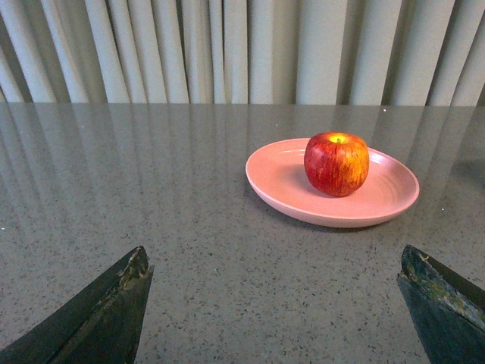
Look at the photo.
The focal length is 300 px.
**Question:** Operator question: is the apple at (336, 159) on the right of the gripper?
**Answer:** yes

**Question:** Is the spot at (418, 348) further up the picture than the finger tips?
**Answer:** no

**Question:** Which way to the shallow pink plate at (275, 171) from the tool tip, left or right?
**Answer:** right

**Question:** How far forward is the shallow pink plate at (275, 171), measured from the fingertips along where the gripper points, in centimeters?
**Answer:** roughly 27.3 cm

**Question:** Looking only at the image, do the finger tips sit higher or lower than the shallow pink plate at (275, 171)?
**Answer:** lower

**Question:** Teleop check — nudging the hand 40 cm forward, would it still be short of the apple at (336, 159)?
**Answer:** no

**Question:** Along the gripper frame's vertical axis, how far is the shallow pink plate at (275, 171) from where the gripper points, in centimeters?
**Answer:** down by 11.0 cm

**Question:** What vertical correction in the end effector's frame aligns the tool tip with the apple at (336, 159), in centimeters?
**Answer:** down by 6.2 cm

